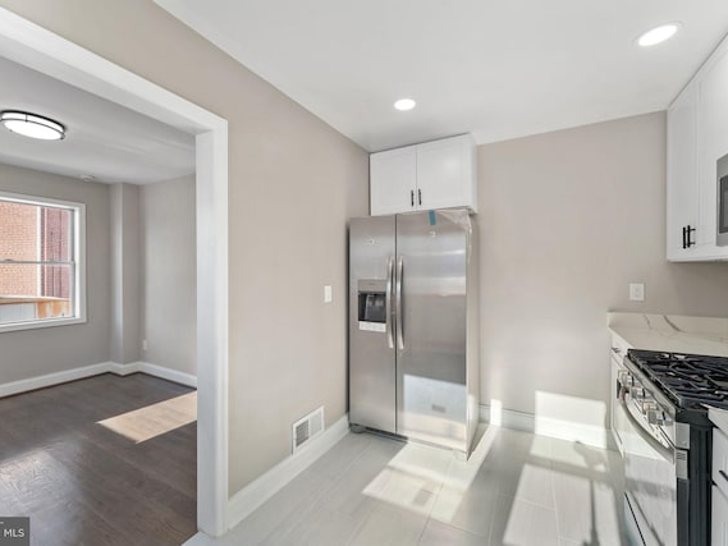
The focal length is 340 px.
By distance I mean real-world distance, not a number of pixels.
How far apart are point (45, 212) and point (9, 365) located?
71.8 inches

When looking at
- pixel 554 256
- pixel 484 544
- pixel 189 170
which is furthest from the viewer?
pixel 189 170

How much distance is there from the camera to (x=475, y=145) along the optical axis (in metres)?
3.03

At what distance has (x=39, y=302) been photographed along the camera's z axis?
3.95 metres

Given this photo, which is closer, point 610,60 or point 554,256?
point 610,60

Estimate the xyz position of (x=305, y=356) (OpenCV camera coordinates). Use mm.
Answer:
(-434, 604, 2429)

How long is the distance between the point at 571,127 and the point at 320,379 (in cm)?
284

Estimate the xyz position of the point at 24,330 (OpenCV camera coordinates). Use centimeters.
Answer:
(-391, 66, 371)

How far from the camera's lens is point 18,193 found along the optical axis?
3.60 meters

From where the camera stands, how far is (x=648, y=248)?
260cm

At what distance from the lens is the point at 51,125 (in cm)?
247

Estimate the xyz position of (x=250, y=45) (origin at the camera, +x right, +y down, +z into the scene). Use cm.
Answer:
(-61, -120, 175)

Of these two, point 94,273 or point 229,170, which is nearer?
point 229,170

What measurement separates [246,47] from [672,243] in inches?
117

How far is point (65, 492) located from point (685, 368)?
344 cm

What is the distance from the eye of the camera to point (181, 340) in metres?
4.09

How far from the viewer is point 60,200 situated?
3.97m

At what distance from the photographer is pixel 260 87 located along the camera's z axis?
6.64 ft

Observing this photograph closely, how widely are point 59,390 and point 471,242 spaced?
4.77m

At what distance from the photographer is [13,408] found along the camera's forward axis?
3.22 meters

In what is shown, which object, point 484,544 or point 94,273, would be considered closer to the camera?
point 484,544

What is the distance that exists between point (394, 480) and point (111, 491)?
1.80 m

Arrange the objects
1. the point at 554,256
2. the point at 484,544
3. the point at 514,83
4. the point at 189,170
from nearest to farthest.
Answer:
the point at 484,544 → the point at 514,83 → the point at 554,256 → the point at 189,170
